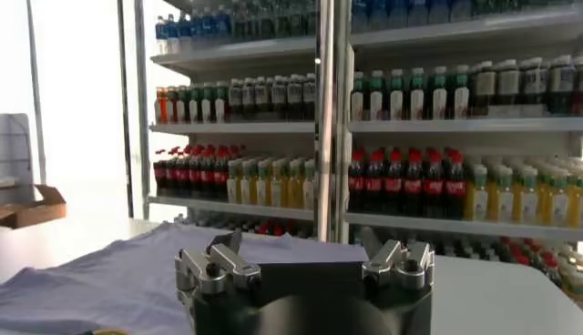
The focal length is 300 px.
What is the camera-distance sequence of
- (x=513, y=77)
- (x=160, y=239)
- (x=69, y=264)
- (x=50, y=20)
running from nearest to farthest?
(x=69, y=264), (x=160, y=239), (x=513, y=77), (x=50, y=20)

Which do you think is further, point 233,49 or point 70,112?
point 70,112

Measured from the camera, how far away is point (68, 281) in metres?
0.408

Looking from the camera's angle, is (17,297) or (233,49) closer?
(17,297)

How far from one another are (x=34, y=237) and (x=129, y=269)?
0.251 metres

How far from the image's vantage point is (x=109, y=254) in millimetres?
477

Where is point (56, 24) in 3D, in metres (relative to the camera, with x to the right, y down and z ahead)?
(-1.725, -1.067, 2.174)

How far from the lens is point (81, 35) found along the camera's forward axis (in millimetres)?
2181

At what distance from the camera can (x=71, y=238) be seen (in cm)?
53.3

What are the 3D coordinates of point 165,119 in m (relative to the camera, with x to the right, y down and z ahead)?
(-0.416, -0.165, 0.968)

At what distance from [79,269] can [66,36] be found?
2478 millimetres

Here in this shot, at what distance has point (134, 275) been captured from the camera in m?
0.426

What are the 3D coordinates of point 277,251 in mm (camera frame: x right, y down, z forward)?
(-28, 132, 495)

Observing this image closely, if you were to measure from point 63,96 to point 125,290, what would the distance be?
2.519 metres

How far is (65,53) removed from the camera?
7.259 ft

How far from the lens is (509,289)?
400mm

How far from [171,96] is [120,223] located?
0.485m

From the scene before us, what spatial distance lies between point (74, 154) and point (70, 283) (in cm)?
240.4

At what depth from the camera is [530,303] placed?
0.375 meters

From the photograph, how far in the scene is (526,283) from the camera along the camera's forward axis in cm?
41.4

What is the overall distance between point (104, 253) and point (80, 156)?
2.310 metres

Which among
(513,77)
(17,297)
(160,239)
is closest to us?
(17,297)

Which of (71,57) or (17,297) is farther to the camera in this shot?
(71,57)
